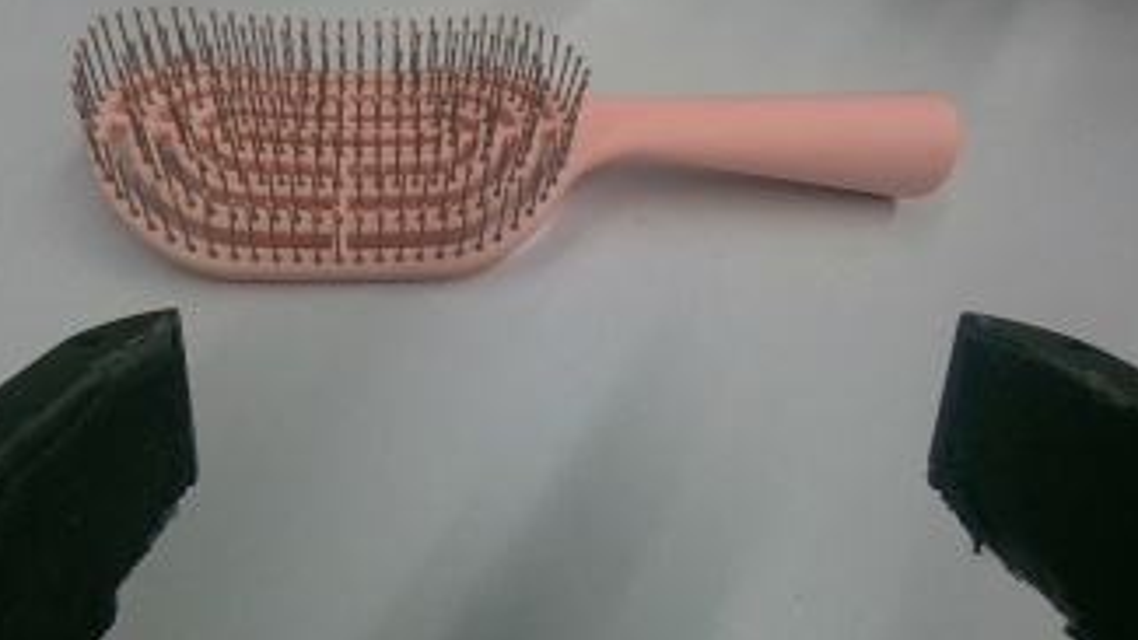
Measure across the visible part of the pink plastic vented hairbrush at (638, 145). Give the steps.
Real size ≈ 22.0 cm
Opposite edges: (89, 145), (957, 145)
Apparent size = 957 − 89 = 868 px
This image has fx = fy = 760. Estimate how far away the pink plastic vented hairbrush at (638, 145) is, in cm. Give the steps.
Distance from the camera = focal length × real size ÷ apparent size = 760 × 22.0 ÷ 868 = 19.3 cm
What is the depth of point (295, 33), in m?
0.241
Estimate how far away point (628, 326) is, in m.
0.187
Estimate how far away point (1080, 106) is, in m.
0.259
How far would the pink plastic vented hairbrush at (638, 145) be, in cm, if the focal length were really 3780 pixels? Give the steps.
Distance from the camera = focal length × real size ÷ apparent size = 3780 × 22.0 ÷ 868 = 95.8 cm
